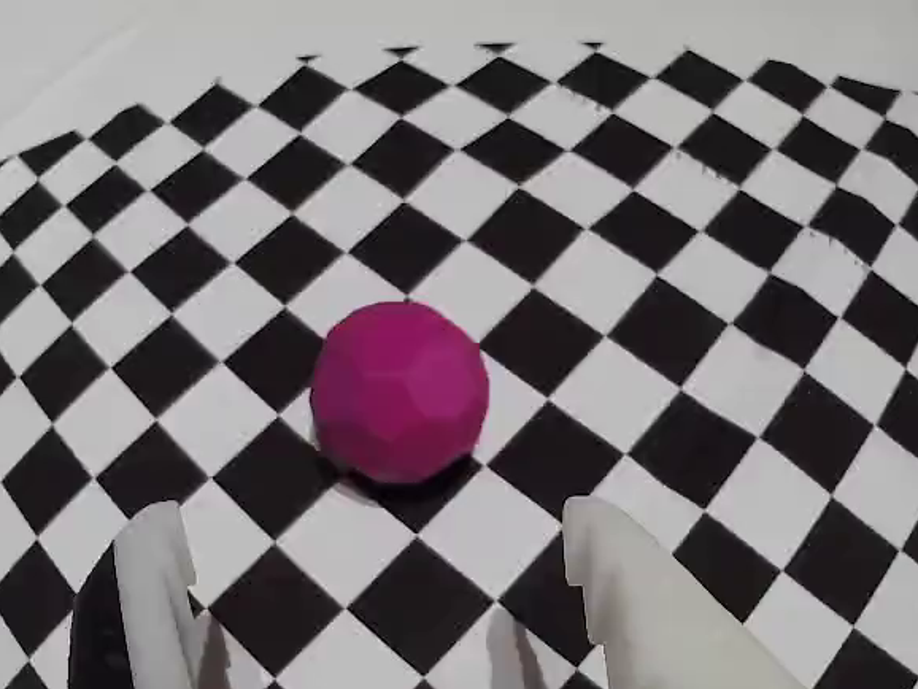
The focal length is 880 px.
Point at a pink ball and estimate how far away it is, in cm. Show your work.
Location: (399, 380)
Edges: (400, 302), (400, 483)
Apparent size = 483 - 302 = 181 px
Actual size ≈ 3.3 cm
Depth = focal length × actual size / apparent size = 880 × 3.3 / 181 = 16.0 cm
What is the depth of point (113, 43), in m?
0.255
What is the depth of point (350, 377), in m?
0.151
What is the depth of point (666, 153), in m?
0.217
